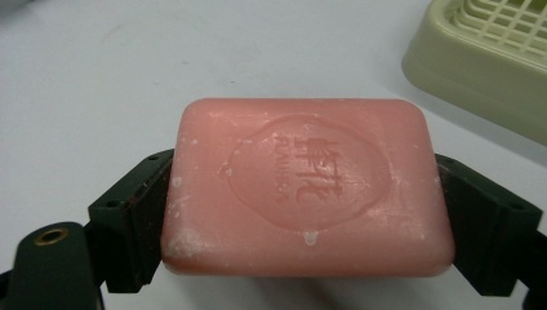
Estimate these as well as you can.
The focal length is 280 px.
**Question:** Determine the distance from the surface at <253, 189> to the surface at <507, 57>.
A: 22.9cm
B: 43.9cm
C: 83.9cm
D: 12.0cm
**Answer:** D

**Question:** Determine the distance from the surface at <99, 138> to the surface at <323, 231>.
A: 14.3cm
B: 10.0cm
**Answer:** A

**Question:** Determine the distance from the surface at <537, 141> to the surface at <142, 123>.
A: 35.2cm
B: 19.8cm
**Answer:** B

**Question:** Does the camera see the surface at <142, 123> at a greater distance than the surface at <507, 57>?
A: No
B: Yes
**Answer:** B

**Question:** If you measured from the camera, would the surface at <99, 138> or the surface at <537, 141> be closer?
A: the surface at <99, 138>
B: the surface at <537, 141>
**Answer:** B

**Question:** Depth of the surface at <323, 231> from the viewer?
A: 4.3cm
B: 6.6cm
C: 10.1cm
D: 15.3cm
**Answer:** B

